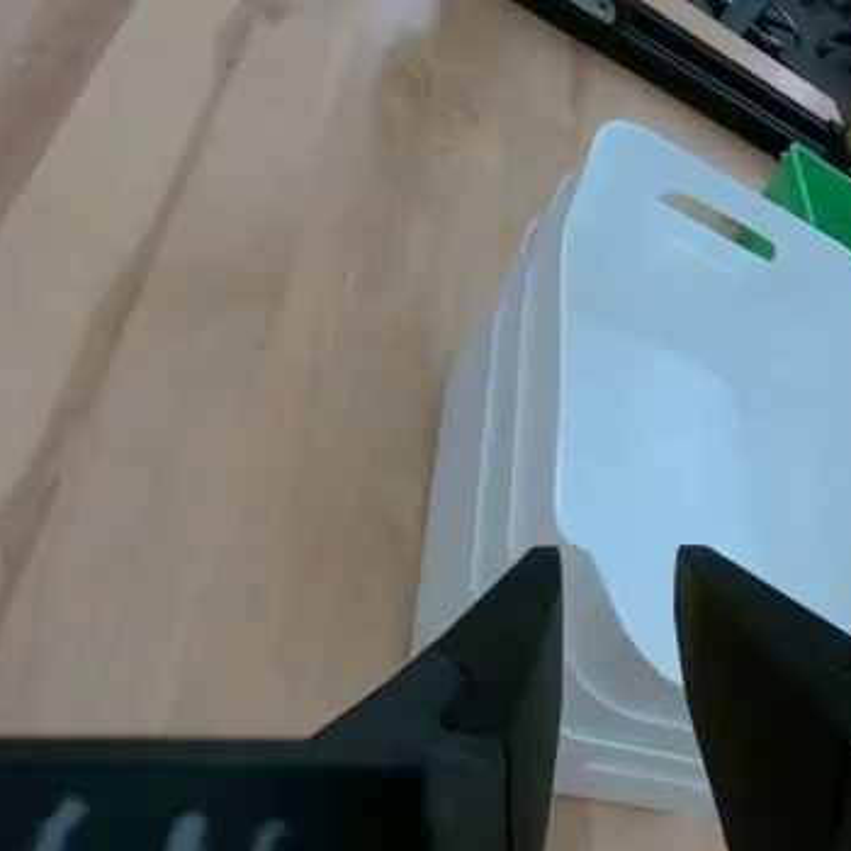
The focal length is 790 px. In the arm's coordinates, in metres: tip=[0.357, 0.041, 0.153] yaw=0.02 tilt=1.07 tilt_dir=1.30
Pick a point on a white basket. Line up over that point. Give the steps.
White basket: pixel (686, 404)
Going straight down, the gripper lands at: (314, 809)
Gap right in the picture: about 0.126 m
Gap up in the picture: about 0.172 m
Picture right, in the arm's axes = (cos(yaw), sin(yaw)) = (cos(0.02), sin(0.02)) = (1.000, 0.020)
Picture up, in the arm's axes = (-sin(yaw), cos(yaw)) = (-0.020, 1.000)
Move = gap right * picture right + gap up * picture up = 0.126 * (1.000, 0.020) + 0.172 * (-0.020, 1.000) = (0.123, 0.175) m
Target = tip + move = (0.357, 0.041) + (0.123, 0.175) = (0.480, 0.216) m
Length of the move = sqrt(0.123^2 + 0.175^2) = 0.214 m
Already lined up (within 0.02 m)? 0.214 >= 0.02, so no
